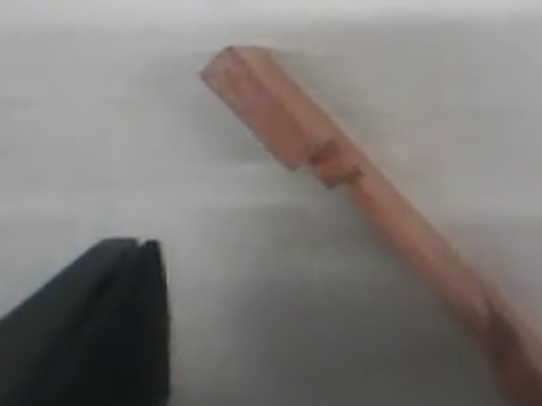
The range from the camera to the loose stick seen at (419,266) is 141 mm.
The real-world distance between the loose stick seen at (419,266) and the spot at (326,69) is approximately 33 mm.
The spot at (38,380) lies at roughly 88 mm from the camera.
Seen from the camera, of the spot at (402,382) and the spot at (19,318) the further one is the spot at (402,382).
The spot at (229,252) appears at a camera distance of 156 mm.
